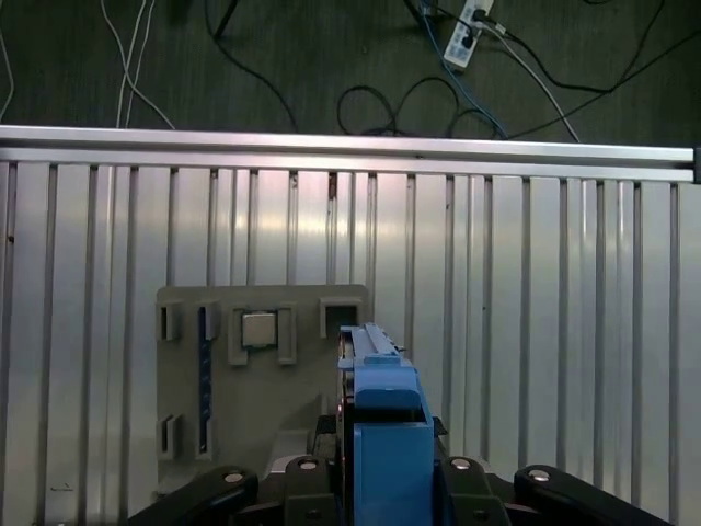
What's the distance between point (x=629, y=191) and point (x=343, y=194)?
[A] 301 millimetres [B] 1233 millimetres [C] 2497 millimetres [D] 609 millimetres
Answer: [A] 301 millimetres
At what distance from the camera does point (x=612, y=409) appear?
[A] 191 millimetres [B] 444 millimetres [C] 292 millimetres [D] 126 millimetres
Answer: [B] 444 millimetres
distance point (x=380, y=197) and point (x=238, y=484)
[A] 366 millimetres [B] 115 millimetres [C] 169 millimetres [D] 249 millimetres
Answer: [A] 366 millimetres
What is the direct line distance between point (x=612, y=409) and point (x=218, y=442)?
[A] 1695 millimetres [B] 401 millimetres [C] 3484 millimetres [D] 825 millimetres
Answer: [B] 401 millimetres
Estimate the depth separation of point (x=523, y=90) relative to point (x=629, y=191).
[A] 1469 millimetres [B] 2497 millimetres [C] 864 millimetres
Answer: [C] 864 millimetres
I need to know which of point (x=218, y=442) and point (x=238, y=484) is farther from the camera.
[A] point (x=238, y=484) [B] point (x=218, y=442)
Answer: [B] point (x=218, y=442)
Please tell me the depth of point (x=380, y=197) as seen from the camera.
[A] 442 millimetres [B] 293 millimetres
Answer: [A] 442 millimetres
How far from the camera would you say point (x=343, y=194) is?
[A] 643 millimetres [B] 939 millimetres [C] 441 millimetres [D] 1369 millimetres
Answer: [C] 441 millimetres
